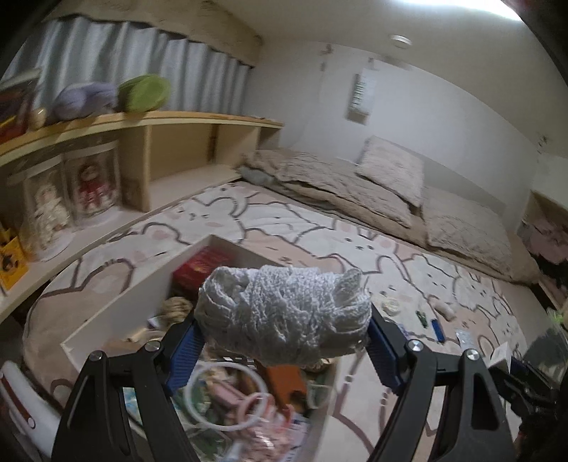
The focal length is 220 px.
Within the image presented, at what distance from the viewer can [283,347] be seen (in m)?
0.077

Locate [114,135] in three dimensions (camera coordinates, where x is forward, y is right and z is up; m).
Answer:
(0.400, -0.444, 0.288)

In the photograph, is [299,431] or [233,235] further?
[233,235]

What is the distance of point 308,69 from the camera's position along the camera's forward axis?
1.048 meters

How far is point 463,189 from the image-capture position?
3.406ft

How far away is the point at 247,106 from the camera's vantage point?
1.272 metres

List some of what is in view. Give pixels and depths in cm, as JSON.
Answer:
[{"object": "open white container", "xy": [117, 313], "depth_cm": 19.9}]

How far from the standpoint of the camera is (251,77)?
1.165 meters

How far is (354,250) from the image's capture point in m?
0.711

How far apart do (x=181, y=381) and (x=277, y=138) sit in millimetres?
1461

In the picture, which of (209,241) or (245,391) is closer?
(245,391)

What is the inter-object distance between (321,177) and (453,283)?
0.723 m

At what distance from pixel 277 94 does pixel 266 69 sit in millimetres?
218

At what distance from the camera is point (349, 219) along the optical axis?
922 mm

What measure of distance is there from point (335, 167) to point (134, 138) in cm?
87.5

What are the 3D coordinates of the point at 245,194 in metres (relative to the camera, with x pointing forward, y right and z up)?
(0.858, -0.146, 0.200)

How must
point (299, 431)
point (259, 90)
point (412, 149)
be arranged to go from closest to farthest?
point (299, 431), point (412, 149), point (259, 90)

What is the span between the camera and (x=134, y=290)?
0.224m
